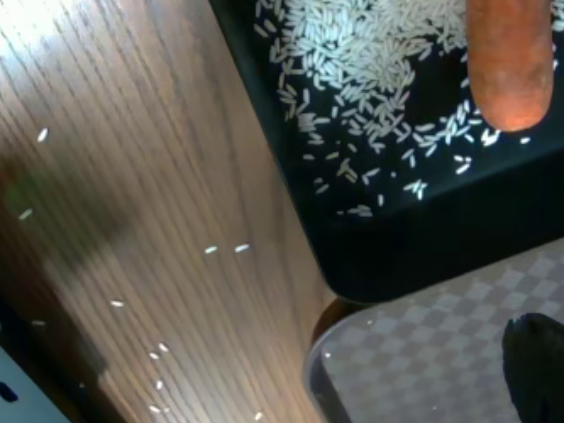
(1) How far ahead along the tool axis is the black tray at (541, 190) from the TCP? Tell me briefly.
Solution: The black tray at (541, 190): 14.0cm.
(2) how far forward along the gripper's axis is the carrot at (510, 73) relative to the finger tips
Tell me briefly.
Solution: 11.4cm forward.
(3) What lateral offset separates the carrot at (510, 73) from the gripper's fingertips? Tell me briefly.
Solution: Around 9.3cm right.
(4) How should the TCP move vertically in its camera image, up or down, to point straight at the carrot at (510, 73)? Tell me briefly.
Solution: Needs to go up.
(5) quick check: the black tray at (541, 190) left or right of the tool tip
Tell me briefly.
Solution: Right, as far as I can tell.
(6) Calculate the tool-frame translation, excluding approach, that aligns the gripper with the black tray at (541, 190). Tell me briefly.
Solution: Shift 13.1cm right and 5.0cm down.
